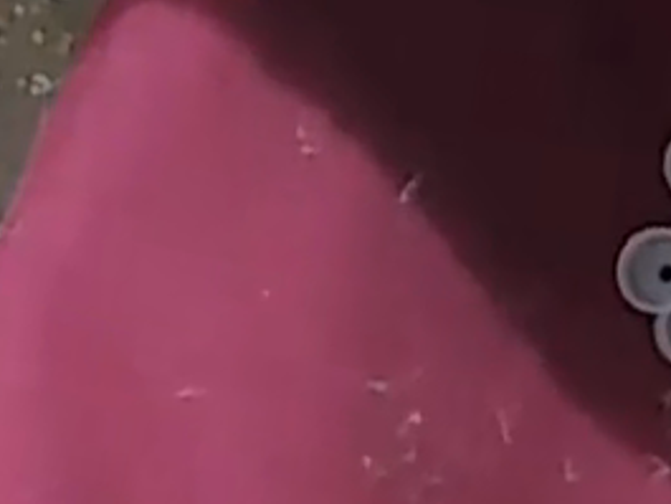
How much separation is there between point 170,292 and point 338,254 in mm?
30

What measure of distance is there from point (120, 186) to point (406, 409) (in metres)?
0.062

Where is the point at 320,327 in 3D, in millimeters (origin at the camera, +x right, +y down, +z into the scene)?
(-3, 13, 266)

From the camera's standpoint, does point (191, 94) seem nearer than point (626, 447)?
Yes

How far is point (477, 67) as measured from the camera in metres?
0.295

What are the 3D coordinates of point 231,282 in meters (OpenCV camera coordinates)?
(-0.017, 0.005, 0.264)

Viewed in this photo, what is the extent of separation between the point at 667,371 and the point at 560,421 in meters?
0.025

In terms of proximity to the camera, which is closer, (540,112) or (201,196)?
(201,196)

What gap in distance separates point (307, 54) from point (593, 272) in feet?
0.234

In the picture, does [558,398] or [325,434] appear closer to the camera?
[325,434]

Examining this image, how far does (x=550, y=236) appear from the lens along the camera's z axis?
0.992 feet

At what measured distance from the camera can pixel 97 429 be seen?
0.256 metres

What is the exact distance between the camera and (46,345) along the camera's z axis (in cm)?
25.8

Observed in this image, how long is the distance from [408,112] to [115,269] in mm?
66

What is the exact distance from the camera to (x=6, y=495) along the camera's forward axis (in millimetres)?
255

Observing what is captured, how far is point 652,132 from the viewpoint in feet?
0.998

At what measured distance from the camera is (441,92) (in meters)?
0.293

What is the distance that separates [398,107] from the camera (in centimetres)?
29.1

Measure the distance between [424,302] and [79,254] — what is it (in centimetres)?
6.2

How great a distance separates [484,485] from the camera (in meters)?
0.289

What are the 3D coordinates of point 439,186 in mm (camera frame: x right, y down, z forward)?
(20, -12, 295)
